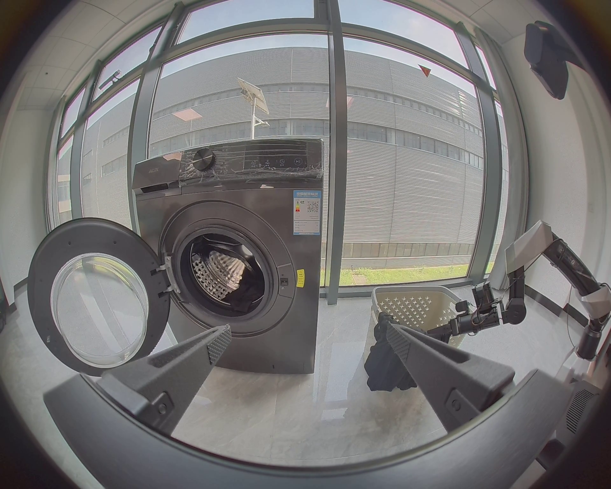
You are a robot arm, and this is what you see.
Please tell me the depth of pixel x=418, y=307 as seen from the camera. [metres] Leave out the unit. 0.637
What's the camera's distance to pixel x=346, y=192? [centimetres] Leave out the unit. 98.0
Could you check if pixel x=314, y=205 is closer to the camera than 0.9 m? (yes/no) yes
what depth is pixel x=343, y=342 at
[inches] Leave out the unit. 30.4
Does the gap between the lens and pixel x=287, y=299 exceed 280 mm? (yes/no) yes
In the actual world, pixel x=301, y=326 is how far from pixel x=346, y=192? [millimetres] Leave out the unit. 801
